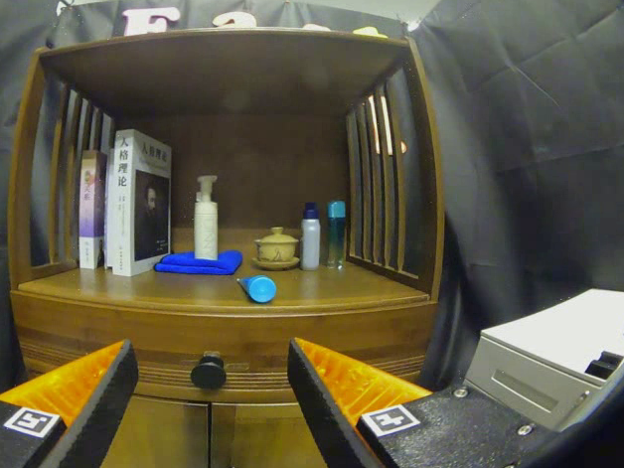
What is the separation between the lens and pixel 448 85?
48.46 inches

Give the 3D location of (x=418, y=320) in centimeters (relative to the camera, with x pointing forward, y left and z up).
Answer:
(38.3, -14.1, -12.3)

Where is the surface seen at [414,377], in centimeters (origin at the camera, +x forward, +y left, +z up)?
(38.3, -15.3, -21.6)

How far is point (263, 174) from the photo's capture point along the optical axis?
0.699 m

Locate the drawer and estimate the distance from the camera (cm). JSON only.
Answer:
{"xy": [223, 338], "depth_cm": 33.0}

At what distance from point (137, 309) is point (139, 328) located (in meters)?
0.025

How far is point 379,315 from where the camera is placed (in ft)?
1.217

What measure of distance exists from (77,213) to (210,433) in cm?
46.0

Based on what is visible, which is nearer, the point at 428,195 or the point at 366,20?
the point at 428,195

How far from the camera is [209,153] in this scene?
0.670 m

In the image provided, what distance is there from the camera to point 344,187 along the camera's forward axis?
0.737m

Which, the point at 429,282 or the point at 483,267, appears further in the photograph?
the point at 483,267

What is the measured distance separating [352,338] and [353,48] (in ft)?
1.418

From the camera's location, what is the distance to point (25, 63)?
69.9 cm

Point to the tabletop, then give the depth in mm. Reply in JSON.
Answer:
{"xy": [332, 294], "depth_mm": 426}

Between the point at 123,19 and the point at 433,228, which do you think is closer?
the point at 433,228

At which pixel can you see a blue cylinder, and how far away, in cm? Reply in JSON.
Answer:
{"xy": [258, 289], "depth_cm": 36.4}

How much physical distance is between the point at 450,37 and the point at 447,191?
841mm

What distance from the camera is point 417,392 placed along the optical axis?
0.327ft

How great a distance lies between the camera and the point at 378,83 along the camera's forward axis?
516mm
